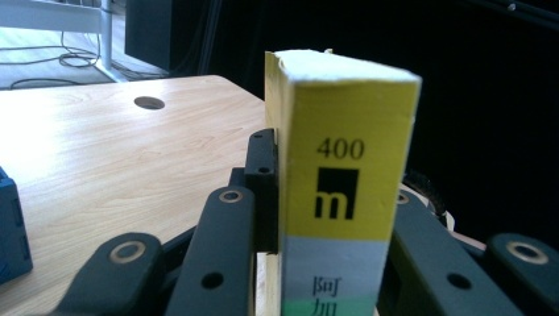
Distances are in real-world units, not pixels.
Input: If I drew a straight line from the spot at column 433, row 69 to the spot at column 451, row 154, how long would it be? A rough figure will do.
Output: My estimate is 34 cm.
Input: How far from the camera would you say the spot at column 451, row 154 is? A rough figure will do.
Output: The spot at column 451, row 154 sits about 113 cm away.
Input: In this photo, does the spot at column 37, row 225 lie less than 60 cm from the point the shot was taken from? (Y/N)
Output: Y
